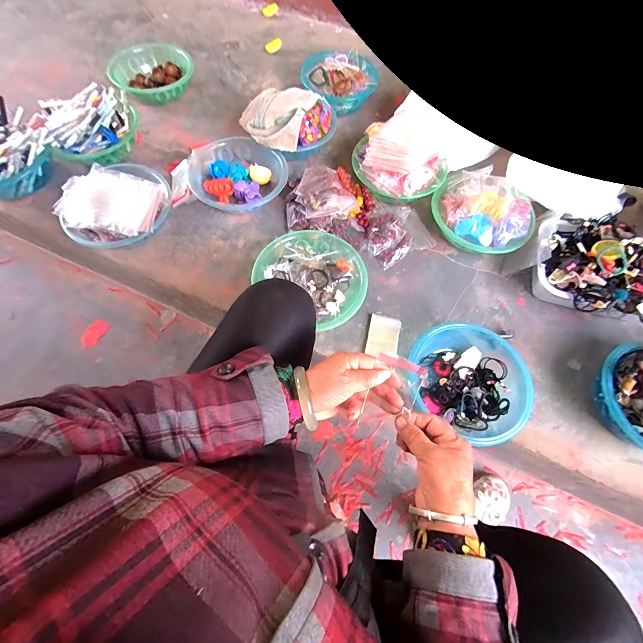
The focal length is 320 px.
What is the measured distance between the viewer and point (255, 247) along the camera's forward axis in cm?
77.7

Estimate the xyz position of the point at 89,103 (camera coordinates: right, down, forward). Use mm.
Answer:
(-547, -513, 750)

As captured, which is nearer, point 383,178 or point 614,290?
point 614,290

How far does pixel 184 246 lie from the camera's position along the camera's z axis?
76.9 cm

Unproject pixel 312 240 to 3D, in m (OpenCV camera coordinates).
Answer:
(-0.021, -0.187, 0.729)

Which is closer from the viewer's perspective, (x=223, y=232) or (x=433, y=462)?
(x=433, y=462)

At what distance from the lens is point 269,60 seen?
105.9cm

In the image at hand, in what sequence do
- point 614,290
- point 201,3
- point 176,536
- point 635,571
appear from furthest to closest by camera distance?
point 201,3 > point 635,571 > point 614,290 > point 176,536

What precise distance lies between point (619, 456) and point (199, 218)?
104.4cm

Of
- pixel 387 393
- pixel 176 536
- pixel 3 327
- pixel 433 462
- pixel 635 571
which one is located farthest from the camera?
pixel 3 327

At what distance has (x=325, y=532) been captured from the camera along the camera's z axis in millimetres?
278

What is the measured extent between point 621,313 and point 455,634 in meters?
0.706

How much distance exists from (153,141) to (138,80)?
224 mm

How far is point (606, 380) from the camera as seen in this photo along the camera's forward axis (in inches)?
23.77

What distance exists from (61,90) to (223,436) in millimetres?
1298

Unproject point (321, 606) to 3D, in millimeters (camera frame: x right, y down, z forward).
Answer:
(0, 170, 189)

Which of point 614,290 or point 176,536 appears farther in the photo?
point 614,290

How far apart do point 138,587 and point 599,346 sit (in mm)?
873

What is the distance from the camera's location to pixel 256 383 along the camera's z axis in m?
0.348

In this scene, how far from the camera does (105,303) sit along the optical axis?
904mm

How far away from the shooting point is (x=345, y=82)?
90.7 cm

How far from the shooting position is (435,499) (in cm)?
31.3

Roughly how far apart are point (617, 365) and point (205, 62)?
1390 mm
